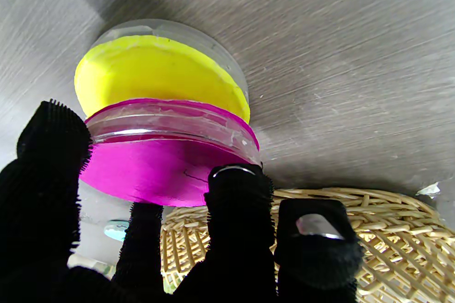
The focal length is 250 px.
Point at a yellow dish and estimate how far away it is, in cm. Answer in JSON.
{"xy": [144, 66], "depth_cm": 10.9}
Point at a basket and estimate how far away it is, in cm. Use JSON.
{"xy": [422, 266], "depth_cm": 14.2}
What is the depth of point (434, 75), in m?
0.105
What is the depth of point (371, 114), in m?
0.130
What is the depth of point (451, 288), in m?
0.136
